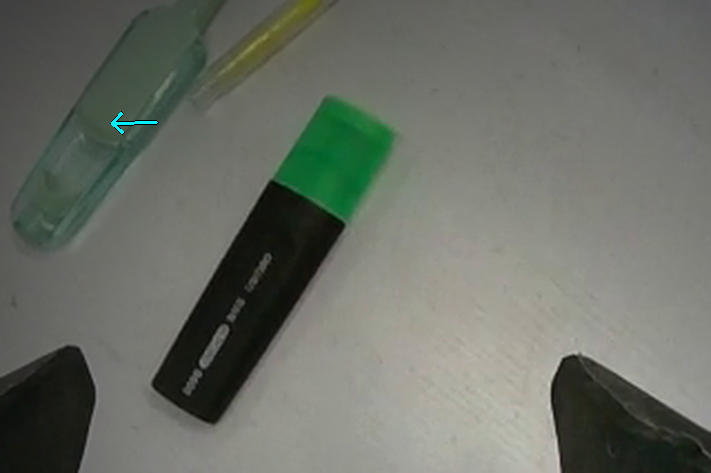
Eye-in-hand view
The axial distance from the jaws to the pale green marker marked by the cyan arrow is 13.0 cm.
